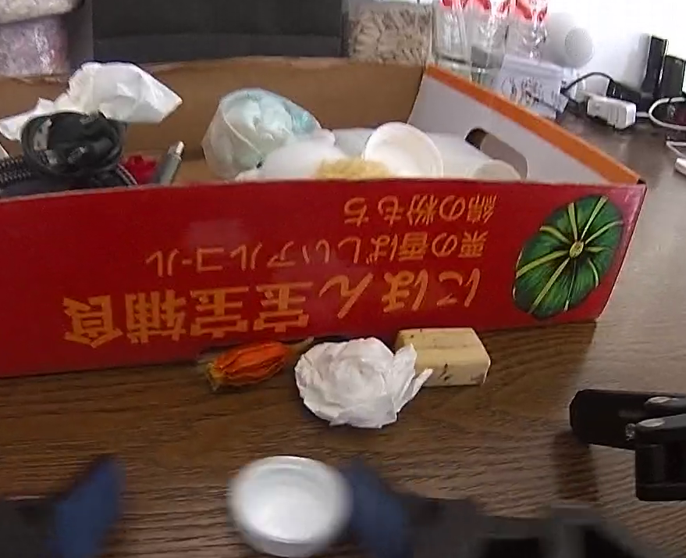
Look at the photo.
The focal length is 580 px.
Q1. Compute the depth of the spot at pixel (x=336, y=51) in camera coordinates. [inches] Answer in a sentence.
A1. From the lens, the spot at pixel (x=336, y=51) is about 23.2 inches away.

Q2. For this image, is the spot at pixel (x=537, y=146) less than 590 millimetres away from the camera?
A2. Yes.

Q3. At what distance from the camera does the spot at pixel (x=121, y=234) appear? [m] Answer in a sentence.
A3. Along the camera's viewing axis, the spot at pixel (x=121, y=234) is 0.167 metres out.

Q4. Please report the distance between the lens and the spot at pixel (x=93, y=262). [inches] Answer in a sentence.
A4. Looking through the camera, the spot at pixel (x=93, y=262) is about 6.6 inches away.

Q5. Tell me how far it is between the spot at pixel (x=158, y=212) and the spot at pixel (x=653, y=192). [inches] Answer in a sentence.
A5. The spot at pixel (x=158, y=212) and the spot at pixel (x=653, y=192) sit about 18.4 inches from each other.

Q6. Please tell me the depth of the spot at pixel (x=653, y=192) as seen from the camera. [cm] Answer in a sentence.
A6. The distance from the camera to the spot at pixel (x=653, y=192) is 47.8 centimetres.

